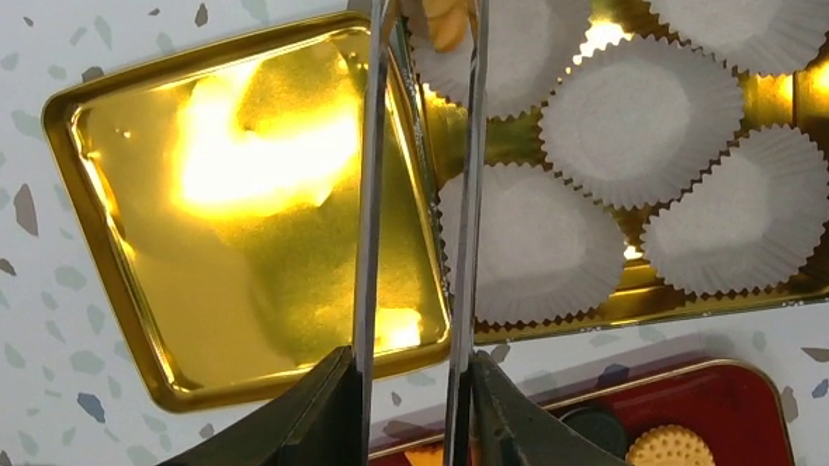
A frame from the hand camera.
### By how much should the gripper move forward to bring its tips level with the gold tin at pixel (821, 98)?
11.7 centimeters

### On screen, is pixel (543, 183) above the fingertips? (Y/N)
Y

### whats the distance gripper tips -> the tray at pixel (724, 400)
21.5 centimeters

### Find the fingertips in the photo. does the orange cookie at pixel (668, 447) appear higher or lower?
Lower

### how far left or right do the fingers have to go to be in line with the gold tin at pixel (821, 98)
Right 16.4 centimeters

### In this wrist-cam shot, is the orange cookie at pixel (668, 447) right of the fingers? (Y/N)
Y

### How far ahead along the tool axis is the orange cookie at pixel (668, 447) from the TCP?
3.7 centimeters

